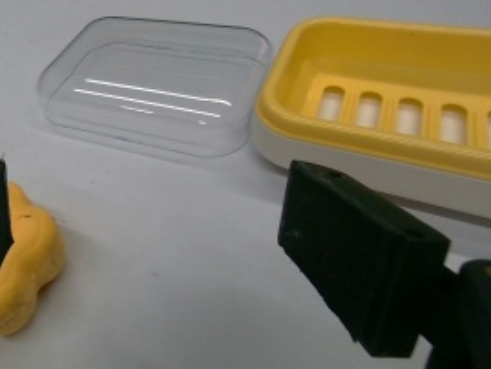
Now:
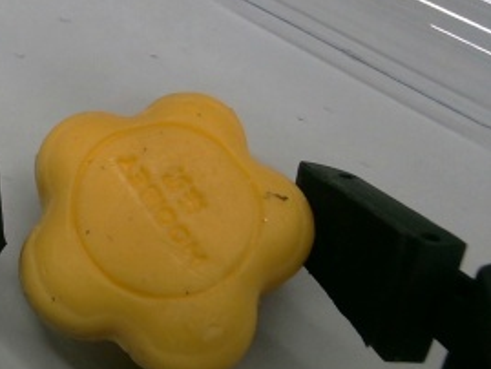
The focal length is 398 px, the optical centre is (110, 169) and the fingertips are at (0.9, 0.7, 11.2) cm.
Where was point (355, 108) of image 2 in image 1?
[124, 168]
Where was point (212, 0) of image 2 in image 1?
[41, 131]
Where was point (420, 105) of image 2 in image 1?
[163, 155]
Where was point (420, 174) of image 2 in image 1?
[162, 194]
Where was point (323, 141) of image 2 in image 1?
[105, 191]
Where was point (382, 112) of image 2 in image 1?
[140, 165]
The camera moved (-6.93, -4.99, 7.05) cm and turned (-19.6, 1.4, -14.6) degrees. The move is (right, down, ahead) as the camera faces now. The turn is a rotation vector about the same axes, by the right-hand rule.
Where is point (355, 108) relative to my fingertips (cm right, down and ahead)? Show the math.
Match in image 1: (124, 168)
Lens distortion: small
Without the rotation = (124, 168) rotated by (19.6, -1.4, 14.6) degrees = (133, 30)
Parallax in x = 133 - 355 = -222 px
Pixels from centre = 133 - 110 = 23 px
Depth = (focal length * move right - pixels from centre * move ahead) / parallax = (398 * (-6.93) - 23 * 7.05) / (-222) = (-2758.14 - 162.15) / (-222) = -2920.29 / (-222) = 13.2 cm
Right of the camera = (x - centre x) * depth / focal length = (355 - 110) * 13.2 / 398 = 8.1 cm
Down from the camera = (y - centre y) * depth / focal length = (108 - 169) * 13.2 / 398 = -2.0 cm
From the fingertips = (right, down, depth) - fingertips = (8.1, -2.0, 13.2) - (0.9, 0.7, 11.2) = (7.2, -2.7, 2.0) cm
Would the fingertips close on that exact spot? no
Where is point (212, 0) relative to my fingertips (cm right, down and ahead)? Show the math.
Match in image 1: (41, 131)
Lens distortion: small
Without the rotation = (41, 131) rotated by (19.6, -1.4, 14.6) degrees = (55, -36)
Parallax in x = 55 - 212 = -157 px
Pixels from centre = 55 - 110 = -55 px
Depth = (focal length * move right - pixels from centre * move ahead) / parallax = (398 * (-6.93) - (-55) * 7.05) / (-157) = (-2758.14 - (-387.75)) / (-157) = -2370.39 / (-157) = 15.1 cm
Right of the camera = (x - centre x) * depth / focal length = (212 - 110) * 15.1 / 398 = 3.9 cm
Down from the camera = (y - centre y) * depth / focal length = (0 - 169) * 15.1 / 398 = -6.4 cm
From the fingertips = (right, down, depth) - fingertips = (3.9, -6.4, 15.1) - (0.9, 0.7, 11.2) = (3.0, -7.1, 3.9) cm
Would the fingertips close on that exact spot? no
